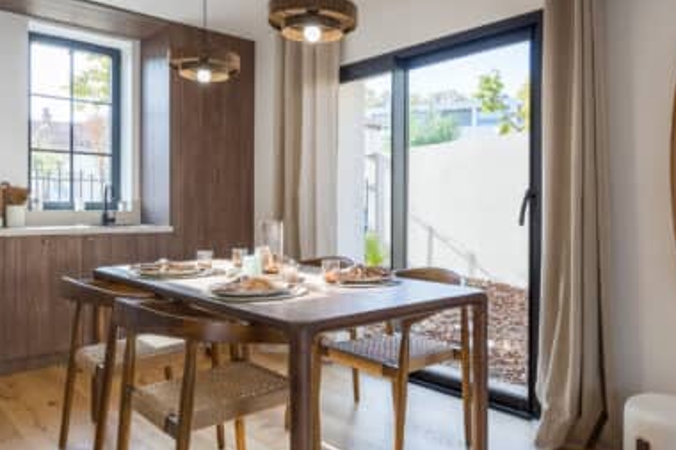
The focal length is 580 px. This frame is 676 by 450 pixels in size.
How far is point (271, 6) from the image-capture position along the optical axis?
7.01 feet

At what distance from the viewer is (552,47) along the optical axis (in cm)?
263

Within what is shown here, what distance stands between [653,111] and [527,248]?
3.17 feet

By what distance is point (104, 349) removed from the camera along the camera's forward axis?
2.51m

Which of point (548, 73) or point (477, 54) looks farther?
point (477, 54)

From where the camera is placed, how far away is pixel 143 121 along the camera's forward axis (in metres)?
4.81

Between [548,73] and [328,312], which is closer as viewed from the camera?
[328,312]

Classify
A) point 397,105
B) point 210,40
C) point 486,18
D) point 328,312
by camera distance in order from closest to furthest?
point 328,312
point 486,18
point 397,105
point 210,40

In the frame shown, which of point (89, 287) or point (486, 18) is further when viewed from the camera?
point (486, 18)

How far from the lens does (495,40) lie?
313 cm

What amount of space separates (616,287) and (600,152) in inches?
24.6

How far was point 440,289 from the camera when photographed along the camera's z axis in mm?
2299

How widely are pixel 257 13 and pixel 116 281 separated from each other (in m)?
2.47

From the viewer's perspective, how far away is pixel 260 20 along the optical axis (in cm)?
444

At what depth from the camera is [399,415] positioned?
2221 mm

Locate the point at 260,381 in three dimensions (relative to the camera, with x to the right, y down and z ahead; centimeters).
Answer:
(-25, 53, 202)

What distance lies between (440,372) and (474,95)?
1680 millimetres

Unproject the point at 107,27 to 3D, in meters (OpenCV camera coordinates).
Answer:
(-1.72, -1.50, 4.49)

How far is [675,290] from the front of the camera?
7.81ft

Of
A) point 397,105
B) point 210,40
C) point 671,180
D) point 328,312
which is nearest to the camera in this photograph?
point 328,312

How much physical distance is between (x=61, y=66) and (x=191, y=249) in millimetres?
1724

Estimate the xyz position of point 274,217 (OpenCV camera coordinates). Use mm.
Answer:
(-452, -61, 4407)

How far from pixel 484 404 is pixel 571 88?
1474 mm
